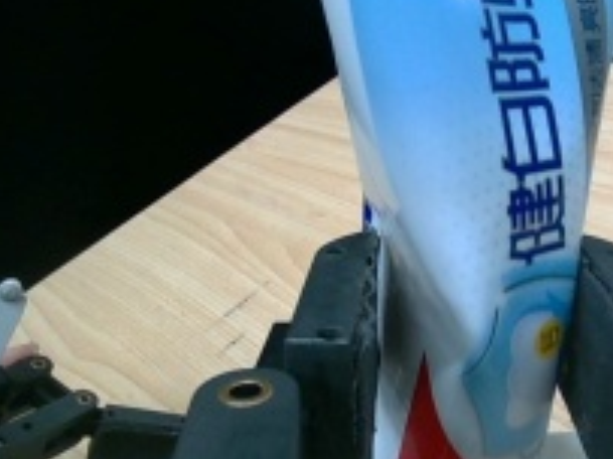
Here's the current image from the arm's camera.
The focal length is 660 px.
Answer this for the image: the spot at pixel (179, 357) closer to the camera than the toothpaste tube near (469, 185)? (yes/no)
no

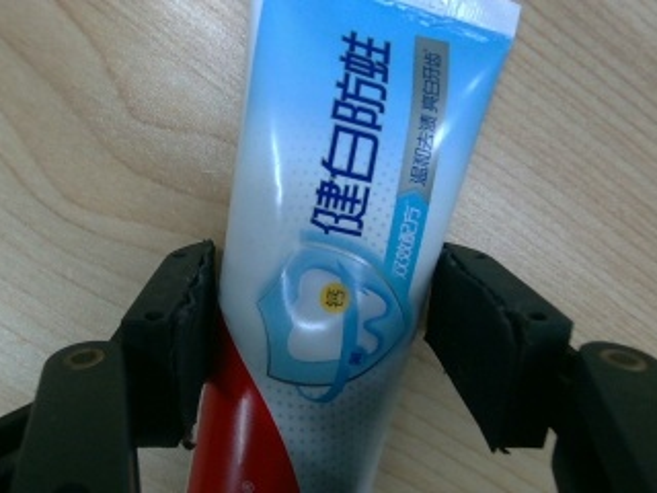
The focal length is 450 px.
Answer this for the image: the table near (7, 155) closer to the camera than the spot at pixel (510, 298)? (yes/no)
no

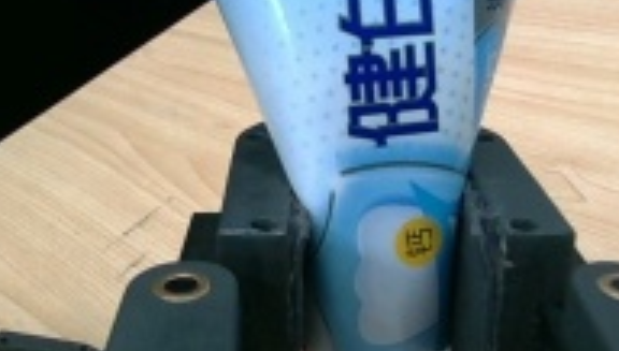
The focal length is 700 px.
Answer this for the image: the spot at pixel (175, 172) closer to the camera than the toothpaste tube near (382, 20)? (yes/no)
no

